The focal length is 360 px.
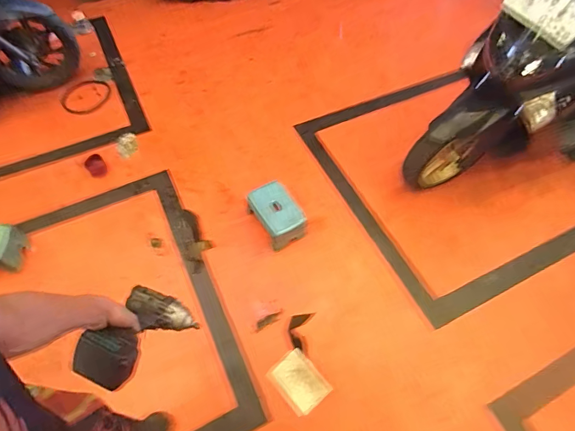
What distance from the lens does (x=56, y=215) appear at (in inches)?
66.30

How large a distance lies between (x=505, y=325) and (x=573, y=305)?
31.4 cm

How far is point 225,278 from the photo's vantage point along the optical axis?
157.7cm

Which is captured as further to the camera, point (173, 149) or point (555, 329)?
point (173, 149)

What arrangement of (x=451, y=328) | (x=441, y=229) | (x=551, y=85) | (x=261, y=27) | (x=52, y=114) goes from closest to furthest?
(x=551, y=85) → (x=451, y=328) → (x=441, y=229) → (x=52, y=114) → (x=261, y=27)

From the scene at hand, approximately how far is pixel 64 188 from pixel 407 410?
72.67 inches

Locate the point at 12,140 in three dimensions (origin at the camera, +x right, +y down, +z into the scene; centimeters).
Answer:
(-150.4, -41.2, 188.9)

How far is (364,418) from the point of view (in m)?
1.373

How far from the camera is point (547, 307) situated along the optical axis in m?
1.510

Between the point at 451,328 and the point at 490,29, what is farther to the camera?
the point at 451,328

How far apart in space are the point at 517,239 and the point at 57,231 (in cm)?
219.4

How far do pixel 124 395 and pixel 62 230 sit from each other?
83.4 cm

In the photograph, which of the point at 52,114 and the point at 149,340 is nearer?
the point at 149,340

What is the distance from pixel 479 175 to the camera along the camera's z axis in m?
1.951

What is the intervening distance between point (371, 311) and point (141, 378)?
3.147 ft

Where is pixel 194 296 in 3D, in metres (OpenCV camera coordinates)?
(-0.408, 0.356, 1.537)

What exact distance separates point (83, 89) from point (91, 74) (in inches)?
4.59

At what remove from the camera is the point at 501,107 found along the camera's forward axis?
4.435 feet

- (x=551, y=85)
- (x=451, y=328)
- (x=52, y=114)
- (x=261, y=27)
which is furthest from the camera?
(x=261, y=27)

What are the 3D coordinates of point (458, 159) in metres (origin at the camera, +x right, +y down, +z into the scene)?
(0.806, -0.263, 1.703)

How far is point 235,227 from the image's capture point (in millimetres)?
1688

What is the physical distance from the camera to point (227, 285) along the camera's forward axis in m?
1.560

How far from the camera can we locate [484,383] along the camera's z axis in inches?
53.94
